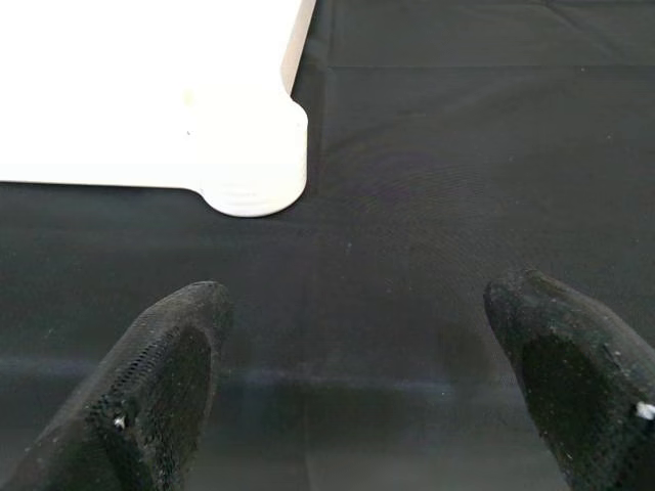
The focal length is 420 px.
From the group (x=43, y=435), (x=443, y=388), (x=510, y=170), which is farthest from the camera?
(x=510, y=170)

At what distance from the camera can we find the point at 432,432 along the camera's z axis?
143 mm

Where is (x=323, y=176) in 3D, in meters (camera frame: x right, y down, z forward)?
(-0.003, -0.035, 0.220)

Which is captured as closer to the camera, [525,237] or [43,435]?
[43,435]

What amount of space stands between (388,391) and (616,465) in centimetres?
9.2

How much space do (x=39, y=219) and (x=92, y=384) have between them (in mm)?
179

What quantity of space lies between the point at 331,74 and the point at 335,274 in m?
0.175

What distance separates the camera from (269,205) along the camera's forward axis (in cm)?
19.4

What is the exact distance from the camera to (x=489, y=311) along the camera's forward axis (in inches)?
4.04

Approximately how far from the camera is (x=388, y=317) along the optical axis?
165 mm

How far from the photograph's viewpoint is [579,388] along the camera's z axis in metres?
0.068

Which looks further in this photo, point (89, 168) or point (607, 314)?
point (89, 168)

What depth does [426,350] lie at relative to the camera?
15.6 centimetres

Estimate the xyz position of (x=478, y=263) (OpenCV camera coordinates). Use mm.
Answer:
(65, 9, 180)

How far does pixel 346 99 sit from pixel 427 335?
0.562 feet

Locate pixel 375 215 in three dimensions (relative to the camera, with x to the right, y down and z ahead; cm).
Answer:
(2.2, -1.3, 20.1)

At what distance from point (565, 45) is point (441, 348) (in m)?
0.282

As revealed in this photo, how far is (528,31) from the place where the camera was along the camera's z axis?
33.3 cm

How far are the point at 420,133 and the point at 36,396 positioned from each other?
21.8 cm

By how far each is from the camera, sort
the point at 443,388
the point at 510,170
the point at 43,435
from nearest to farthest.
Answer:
1. the point at 43,435
2. the point at 443,388
3. the point at 510,170

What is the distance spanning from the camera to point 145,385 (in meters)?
0.062

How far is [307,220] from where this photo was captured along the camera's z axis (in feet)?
0.655

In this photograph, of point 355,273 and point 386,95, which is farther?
point 386,95
